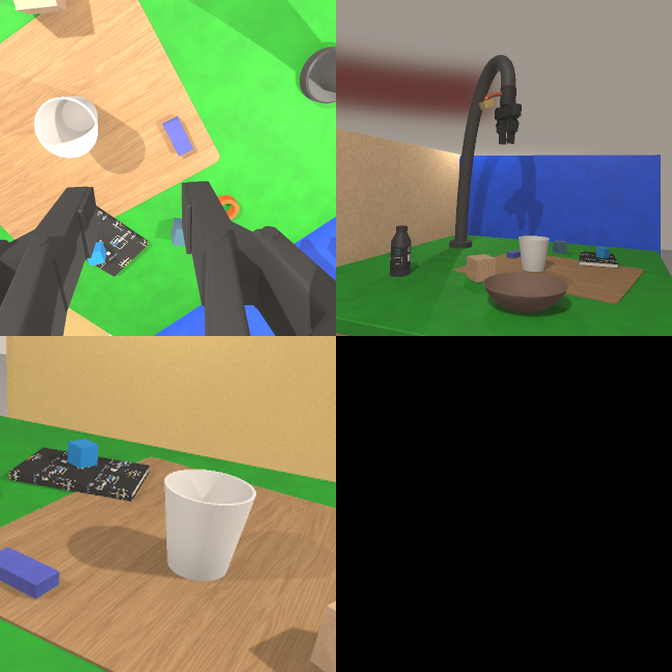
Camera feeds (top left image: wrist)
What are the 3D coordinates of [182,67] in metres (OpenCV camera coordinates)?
(0.023, -0.168, 0.460)

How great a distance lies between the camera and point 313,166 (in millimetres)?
559

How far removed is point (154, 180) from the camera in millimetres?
537

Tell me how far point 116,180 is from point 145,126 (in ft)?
0.398

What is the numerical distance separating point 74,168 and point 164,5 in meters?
0.318

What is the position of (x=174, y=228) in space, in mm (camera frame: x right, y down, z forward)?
(13, 124, 563)

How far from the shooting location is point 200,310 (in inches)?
26.77

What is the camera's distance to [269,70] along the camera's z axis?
476 millimetres

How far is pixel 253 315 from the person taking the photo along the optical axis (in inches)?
22.91

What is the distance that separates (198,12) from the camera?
430 mm

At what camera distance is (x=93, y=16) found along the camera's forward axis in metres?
0.415

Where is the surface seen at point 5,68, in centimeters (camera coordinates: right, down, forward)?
(-26.2, -16.1, 43.2)

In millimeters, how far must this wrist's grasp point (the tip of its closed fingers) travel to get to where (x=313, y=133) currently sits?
505

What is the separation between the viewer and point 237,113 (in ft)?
1.645

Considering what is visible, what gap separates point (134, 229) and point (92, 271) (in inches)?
5.89

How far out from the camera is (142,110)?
48.0cm

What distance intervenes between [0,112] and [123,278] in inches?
17.20

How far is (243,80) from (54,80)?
1.047 ft

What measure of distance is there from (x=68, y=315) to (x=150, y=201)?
1.691 ft
